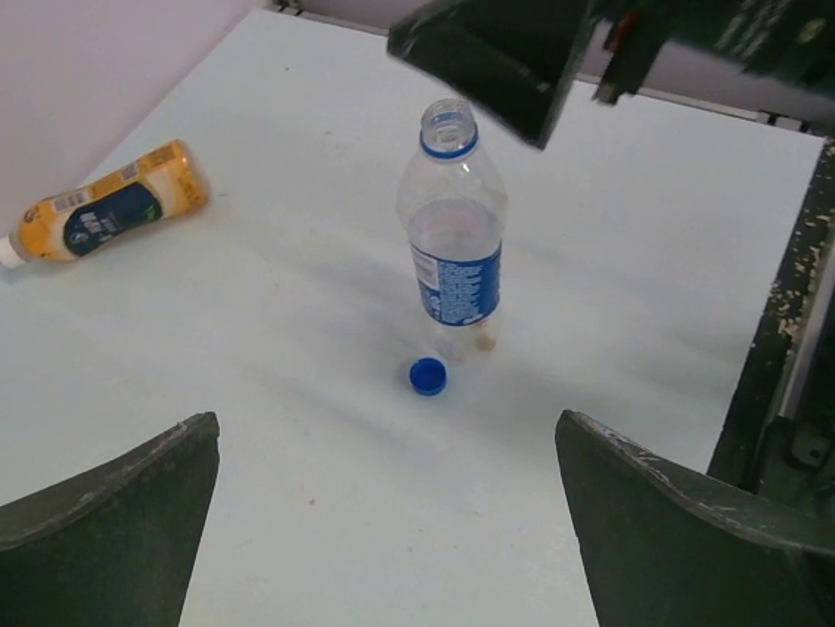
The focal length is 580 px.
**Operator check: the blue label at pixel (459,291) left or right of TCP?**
Right.

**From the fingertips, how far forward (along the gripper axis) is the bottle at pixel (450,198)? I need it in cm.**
Around 19.2 cm.

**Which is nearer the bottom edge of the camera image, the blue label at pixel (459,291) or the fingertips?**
The fingertips.

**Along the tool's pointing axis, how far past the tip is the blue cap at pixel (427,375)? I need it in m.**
Around 0.209 m.

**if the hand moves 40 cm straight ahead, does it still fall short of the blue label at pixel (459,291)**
No.

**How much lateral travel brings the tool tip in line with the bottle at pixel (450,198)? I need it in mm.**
Right by 34 mm.

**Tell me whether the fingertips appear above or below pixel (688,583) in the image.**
Above.

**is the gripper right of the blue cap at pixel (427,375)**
No.

